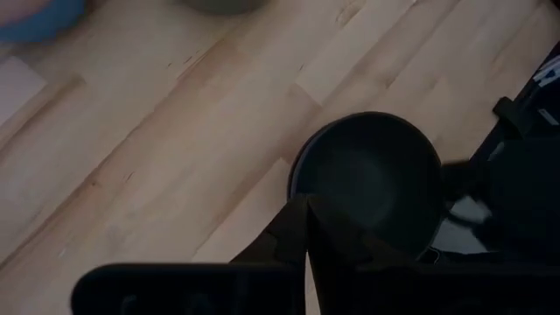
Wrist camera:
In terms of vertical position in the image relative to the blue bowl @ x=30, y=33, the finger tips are further down.
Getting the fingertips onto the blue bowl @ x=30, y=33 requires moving 24.6 cm to the left, 7.7 cm up and 18.9 cm forward.
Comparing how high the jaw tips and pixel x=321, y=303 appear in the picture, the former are higher.
